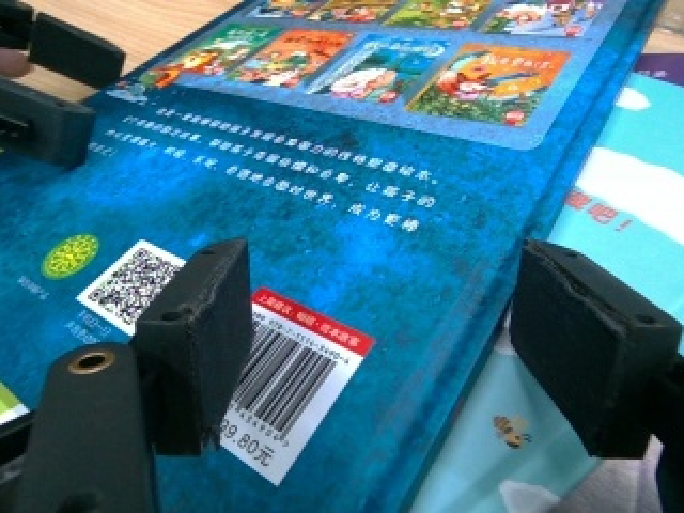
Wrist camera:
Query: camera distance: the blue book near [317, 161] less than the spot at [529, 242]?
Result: No.
